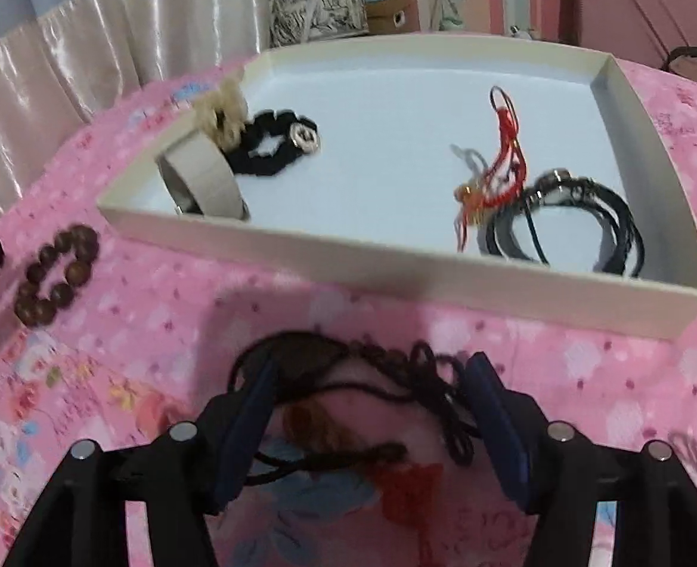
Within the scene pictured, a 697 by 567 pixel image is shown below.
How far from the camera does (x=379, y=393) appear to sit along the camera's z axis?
0.125 metres

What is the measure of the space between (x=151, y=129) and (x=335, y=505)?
39.5 cm

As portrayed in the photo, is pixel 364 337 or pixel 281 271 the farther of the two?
pixel 281 271

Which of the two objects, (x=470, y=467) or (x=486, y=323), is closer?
(x=470, y=467)

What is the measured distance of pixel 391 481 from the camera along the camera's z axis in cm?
10.5

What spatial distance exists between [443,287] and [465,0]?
47.92 inches

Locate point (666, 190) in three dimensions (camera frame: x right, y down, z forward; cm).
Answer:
(14.9, -4.2, 12.0)

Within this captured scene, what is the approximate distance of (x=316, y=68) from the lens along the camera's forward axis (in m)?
0.314

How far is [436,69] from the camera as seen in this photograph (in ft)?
0.895

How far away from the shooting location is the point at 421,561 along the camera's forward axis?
86 millimetres

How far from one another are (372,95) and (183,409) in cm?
25.5

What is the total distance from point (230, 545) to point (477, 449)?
0.296 ft

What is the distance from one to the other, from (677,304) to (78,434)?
25.9 cm

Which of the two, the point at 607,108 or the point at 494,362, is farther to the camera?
the point at 607,108

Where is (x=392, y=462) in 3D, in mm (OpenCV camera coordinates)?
(13, 58, 109)

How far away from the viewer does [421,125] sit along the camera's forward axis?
223mm

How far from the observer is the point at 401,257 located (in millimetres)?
125

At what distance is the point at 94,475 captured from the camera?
0.056 meters

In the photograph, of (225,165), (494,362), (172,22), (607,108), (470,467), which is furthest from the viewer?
(172,22)

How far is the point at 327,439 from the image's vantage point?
0.388 feet

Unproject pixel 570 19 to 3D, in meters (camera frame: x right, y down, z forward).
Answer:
(0.699, -0.830, 0.779)

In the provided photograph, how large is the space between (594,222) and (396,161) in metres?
0.116

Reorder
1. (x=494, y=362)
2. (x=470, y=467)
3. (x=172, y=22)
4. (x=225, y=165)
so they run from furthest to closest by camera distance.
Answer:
(x=172, y=22) > (x=225, y=165) > (x=494, y=362) > (x=470, y=467)
